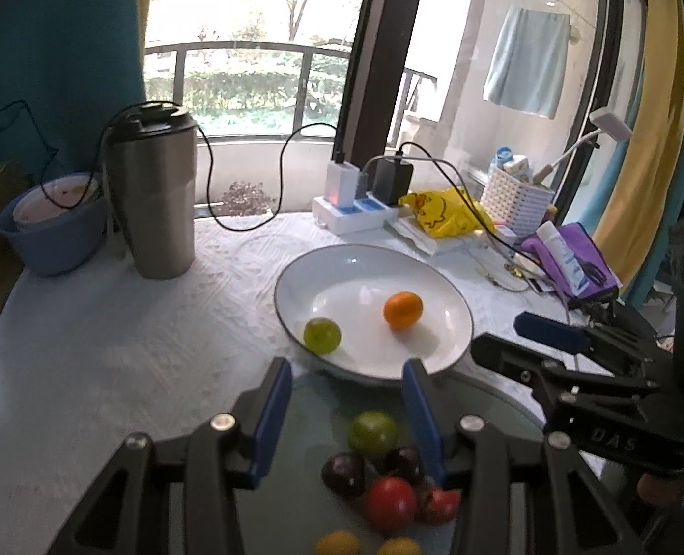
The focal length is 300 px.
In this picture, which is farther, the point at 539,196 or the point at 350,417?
the point at 539,196

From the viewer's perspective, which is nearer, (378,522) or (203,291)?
(378,522)

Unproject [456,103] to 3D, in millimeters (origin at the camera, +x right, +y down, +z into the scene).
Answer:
(849, -1320, 1867)

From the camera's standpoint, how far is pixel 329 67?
1572 millimetres

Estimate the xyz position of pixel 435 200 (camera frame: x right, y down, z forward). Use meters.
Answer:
(0.127, -0.106, 0.389)

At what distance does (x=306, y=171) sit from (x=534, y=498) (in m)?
1.956

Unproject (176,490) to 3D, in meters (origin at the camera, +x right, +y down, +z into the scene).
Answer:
(-0.101, 0.127, 0.126)

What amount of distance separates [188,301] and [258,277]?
7.7 cm

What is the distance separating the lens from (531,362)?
12.1 cm

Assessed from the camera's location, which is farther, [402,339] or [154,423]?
[402,339]

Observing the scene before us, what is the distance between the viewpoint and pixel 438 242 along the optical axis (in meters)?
0.386

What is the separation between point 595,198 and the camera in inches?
34.43

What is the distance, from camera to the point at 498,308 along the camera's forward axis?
12.76 inches

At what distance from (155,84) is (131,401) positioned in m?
1.824

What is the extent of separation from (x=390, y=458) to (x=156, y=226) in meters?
0.268

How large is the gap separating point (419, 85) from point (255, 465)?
7.688 ft

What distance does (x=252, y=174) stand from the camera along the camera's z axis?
1.704 meters

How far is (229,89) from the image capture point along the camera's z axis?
4.731ft

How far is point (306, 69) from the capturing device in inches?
60.77

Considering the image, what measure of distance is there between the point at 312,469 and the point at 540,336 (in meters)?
0.177

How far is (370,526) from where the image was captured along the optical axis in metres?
0.132

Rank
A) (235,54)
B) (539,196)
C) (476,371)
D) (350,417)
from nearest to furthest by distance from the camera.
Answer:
(350,417), (476,371), (539,196), (235,54)

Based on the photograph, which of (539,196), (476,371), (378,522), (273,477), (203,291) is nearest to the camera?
(378,522)
